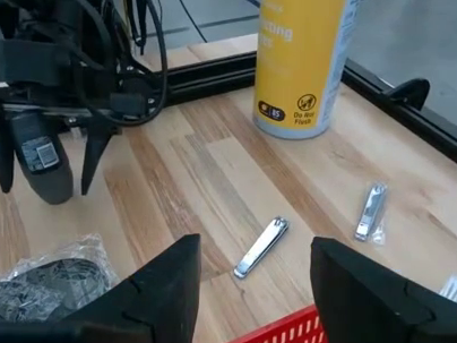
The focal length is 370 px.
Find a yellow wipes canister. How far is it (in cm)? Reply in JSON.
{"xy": [307, 6], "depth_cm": 37.0}
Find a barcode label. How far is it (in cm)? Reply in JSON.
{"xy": [45, 151], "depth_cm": 32.9}
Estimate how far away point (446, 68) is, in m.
2.472
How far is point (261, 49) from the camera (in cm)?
43.6
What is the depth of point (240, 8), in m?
3.154
